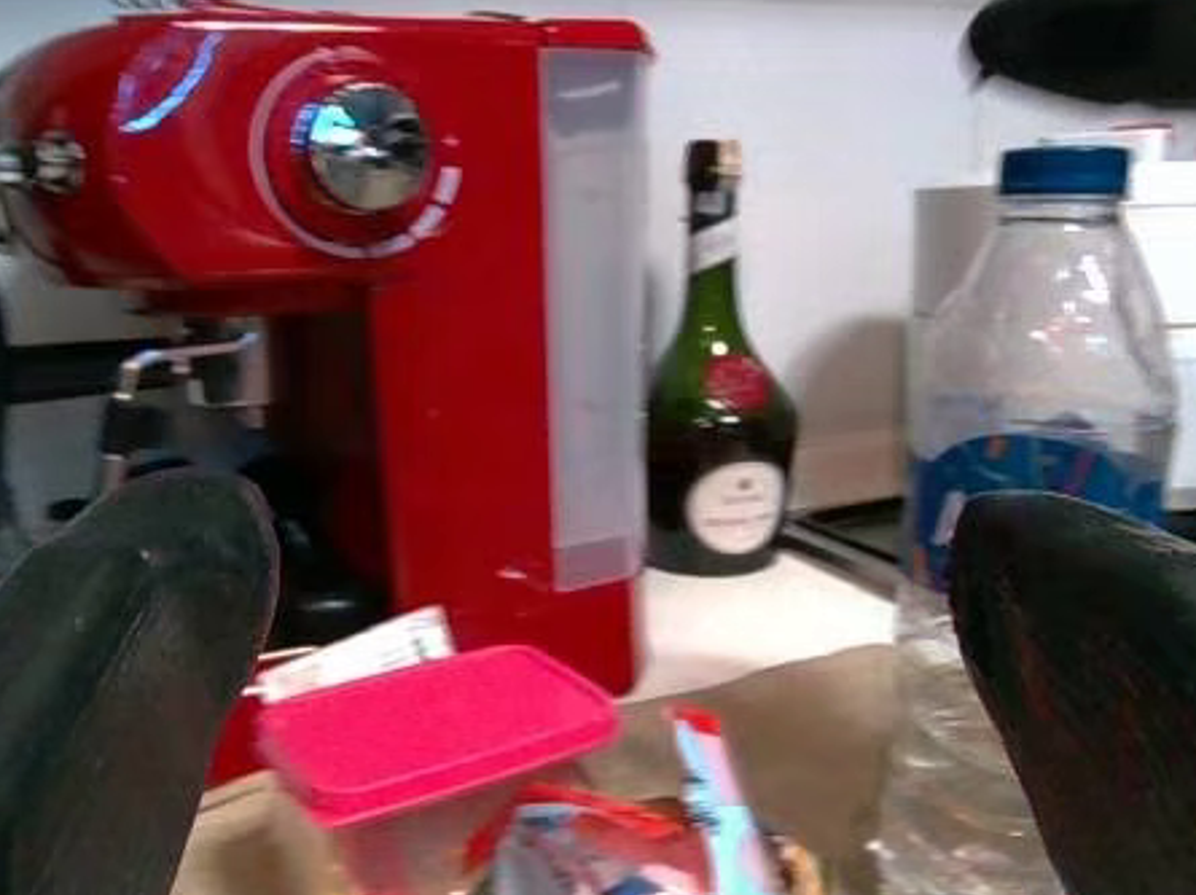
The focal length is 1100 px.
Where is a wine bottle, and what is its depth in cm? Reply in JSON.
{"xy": [724, 423], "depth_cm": 57.8}
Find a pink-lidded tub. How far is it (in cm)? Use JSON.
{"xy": [439, 737], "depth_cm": 28.4}
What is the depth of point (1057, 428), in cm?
25.1
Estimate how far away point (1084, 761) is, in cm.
7.9
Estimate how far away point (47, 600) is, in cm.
6.9
